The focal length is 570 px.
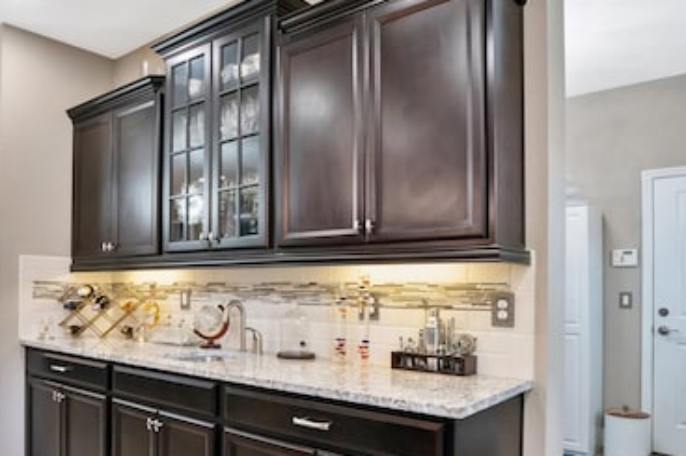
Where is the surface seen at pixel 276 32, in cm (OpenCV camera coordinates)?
(-32, -90, 270)

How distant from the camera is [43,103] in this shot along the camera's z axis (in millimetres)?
3596

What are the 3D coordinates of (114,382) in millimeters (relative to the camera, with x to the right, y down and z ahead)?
(-1163, 787, 2691)

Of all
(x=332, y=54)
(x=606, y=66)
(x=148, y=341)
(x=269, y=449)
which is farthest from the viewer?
(x=606, y=66)

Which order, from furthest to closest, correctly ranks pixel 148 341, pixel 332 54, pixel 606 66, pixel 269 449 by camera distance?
pixel 606 66 → pixel 148 341 → pixel 332 54 → pixel 269 449

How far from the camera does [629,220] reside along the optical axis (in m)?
4.94

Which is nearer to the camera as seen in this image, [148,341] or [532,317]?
[532,317]

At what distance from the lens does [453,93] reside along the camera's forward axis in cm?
220

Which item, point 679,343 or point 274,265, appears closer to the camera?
point 274,265

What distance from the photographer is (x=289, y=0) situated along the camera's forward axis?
2771 millimetres

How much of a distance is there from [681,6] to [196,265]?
126 inches

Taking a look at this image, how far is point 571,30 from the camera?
4.06 m

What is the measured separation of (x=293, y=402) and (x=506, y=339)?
2.90 ft

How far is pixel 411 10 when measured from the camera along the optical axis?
2315 millimetres

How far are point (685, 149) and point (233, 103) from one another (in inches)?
143

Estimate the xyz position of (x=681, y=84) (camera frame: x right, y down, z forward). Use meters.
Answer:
(2.48, -1.04, 4.82)

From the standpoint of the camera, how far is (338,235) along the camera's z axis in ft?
7.84

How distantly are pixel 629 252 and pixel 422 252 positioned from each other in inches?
131

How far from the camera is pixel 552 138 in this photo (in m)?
2.36

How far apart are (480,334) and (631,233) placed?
10.1 feet

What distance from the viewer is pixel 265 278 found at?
3115 millimetres

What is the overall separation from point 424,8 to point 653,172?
3.30m

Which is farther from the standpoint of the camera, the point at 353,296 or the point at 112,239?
the point at 112,239
